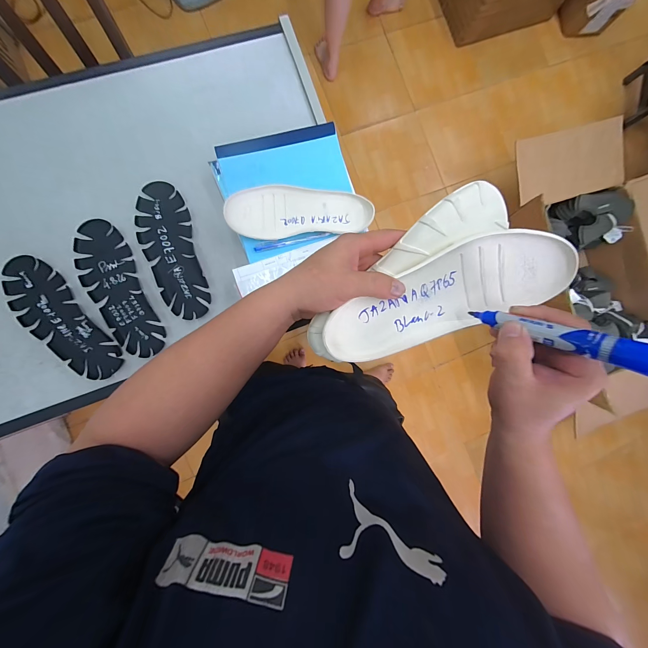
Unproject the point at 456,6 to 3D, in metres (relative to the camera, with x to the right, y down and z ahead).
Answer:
(0.589, -1.412, 1.242)

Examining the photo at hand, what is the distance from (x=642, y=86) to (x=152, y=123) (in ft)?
6.908

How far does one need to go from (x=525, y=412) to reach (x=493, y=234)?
15.9 centimetres

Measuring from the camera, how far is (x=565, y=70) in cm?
137.3

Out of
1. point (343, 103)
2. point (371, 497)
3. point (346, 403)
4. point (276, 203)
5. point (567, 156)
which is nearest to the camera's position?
point (371, 497)

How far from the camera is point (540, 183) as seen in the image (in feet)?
3.535

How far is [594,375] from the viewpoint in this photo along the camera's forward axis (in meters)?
0.206

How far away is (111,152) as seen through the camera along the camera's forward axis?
49.2 centimetres

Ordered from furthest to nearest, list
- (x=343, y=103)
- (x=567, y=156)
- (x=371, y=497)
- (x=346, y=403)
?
1. (x=343, y=103)
2. (x=567, y=156)
3. (x=346, y=403)
4. (x=371, y=497)

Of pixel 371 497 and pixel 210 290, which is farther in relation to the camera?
pixel 210 290

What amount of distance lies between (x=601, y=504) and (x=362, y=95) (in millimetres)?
2414

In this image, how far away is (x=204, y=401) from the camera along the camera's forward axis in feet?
0.838

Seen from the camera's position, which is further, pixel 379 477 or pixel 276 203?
pixel 276 203

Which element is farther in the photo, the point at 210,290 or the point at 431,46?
the point at 431,46

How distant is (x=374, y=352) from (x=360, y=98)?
148.9 cm

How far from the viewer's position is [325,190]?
479 millimetres

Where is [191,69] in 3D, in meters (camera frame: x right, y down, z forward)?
(-0.245, -0.471, 0.516)

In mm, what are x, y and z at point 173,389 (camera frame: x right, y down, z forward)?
(-130, 57, 242)

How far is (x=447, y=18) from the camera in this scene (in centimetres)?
129.9

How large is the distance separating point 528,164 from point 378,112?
0.693 metres

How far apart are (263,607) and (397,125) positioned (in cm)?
164.4

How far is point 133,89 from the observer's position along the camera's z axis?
1.649 ft

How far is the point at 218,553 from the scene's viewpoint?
0.165m
